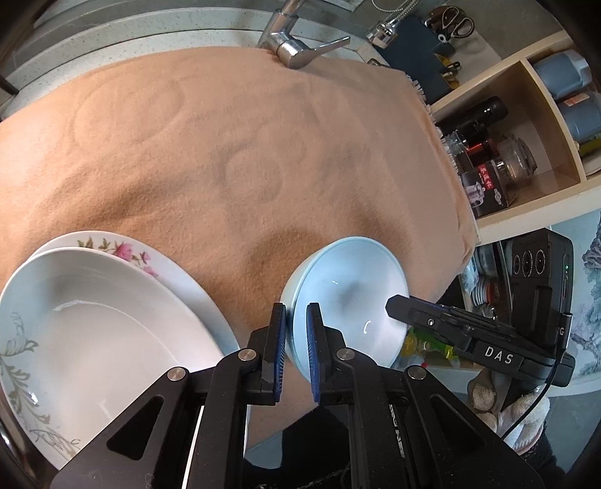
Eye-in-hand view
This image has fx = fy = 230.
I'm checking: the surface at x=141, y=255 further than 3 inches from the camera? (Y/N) Y
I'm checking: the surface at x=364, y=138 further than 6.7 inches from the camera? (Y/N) Y
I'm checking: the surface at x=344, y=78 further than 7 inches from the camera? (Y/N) Y
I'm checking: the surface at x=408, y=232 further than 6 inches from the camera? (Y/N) Y
